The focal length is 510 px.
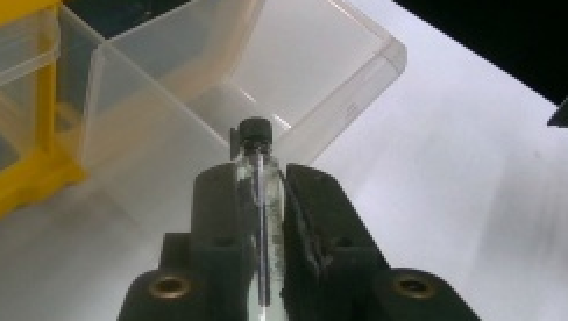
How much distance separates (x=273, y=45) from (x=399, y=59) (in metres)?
0.070

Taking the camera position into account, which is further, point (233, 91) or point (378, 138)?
point (378, 138)

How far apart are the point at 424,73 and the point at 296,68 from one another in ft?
0.629

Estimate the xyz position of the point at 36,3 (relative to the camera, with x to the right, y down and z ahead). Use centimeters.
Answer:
(-7.9, -5.0, 15.3)

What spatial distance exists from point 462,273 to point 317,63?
0.150 m

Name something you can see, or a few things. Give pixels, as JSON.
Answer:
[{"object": "small glass vial", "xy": [259, 236]}]

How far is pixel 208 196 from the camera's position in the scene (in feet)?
0.289

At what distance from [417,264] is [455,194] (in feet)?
0.232

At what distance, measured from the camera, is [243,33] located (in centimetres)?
27.4

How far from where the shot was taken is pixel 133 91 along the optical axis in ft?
0.550

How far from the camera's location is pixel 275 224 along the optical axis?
0.089 meters

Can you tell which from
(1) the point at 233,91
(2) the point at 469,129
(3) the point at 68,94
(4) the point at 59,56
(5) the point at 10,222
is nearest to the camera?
(4) the point at 59,56

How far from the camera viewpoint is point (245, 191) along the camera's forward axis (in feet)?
0.303

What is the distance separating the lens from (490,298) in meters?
0.302

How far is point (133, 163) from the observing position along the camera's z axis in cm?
19.5

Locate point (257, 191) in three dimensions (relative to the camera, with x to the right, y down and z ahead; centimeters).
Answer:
(-0.5, 0.6, 9.2)

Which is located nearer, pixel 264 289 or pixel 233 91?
pixel 264 289

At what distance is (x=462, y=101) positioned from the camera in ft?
1.378
